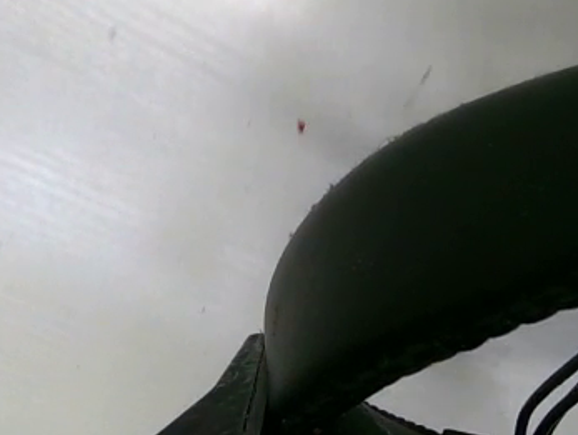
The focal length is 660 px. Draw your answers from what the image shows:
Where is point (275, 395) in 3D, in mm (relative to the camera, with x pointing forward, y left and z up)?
(94, 2, -26)

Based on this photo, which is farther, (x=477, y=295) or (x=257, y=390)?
(x=257, y=390)

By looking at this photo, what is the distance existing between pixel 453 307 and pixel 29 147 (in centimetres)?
22.4

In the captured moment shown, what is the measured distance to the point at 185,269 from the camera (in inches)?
10.71

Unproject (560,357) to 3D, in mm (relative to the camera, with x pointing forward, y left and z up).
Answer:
(274, -118, -61)

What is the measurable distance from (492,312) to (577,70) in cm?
3.2

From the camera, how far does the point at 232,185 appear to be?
258 millimetres

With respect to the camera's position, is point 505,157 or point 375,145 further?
point 375,145

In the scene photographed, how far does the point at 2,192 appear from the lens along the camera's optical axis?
0.265 m

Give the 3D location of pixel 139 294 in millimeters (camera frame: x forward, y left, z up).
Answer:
(278, 63, -33)

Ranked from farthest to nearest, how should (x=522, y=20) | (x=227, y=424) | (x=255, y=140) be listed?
(x=255, y=140)
(x=522, y=20)
(x=227, y=424)

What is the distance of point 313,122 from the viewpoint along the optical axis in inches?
9.70

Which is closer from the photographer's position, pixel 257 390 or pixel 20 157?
pixel 257 390

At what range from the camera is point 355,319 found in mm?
81

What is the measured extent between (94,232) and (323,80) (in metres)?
0.110

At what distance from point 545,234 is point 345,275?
0.026 m

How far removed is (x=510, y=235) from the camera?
7.0 cm

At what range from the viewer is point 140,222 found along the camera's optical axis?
0.872ft

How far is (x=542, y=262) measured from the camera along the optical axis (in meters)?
0.067

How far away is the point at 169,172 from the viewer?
10.14 inches

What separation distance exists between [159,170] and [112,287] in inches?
2.23

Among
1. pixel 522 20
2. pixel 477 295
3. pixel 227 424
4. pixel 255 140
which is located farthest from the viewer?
pixel 255 140
